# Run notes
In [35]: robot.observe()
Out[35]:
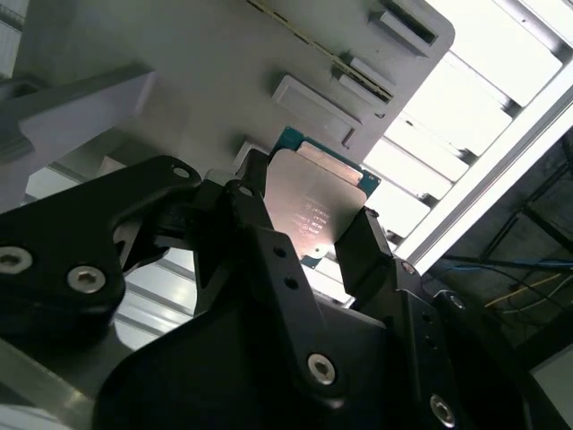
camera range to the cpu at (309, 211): 144 mm.
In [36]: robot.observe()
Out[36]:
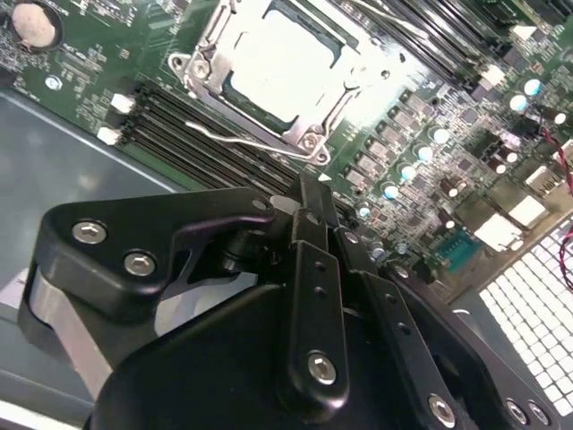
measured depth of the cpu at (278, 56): 178 mm.
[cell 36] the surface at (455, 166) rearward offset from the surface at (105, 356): 151 mm.
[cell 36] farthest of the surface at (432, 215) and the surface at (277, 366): The surface at (432, 215).
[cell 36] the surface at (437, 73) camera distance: 188 mm.
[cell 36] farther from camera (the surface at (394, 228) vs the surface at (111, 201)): The surface at (394, 228).
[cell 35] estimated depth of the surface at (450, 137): 240 mm.
